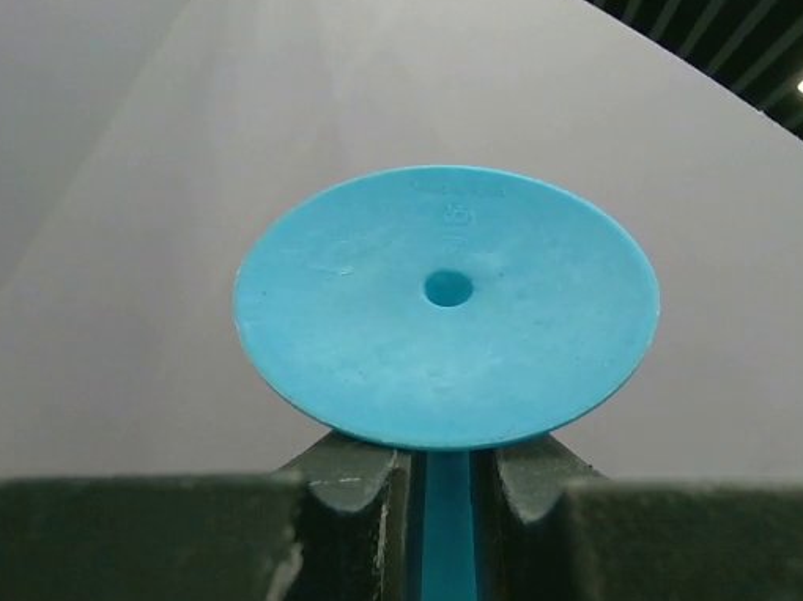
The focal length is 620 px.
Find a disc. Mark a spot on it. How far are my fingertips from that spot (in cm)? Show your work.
Where the fingertips would meet: pixel (448, 373), depth ≈ 14.9 cm
Disc: pixel (433, 307), depth ≈ 10.9 cm
Ahead = object depth - fingertip depth = 10.9 - 14.9 = -4.0 cm
Right of the fingertips ≈ -0.2 cm
Down from the fingertips ≈ -1.7 cm
Total distance = sqrt(ahead^2 + right^2 + down^2) = sqrt((-4.0)^2 + (-0.2)^2 + (-1.7)^2) = 4.4 cm
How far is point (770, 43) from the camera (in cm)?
292.5
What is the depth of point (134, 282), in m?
0.741
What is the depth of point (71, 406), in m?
0.744
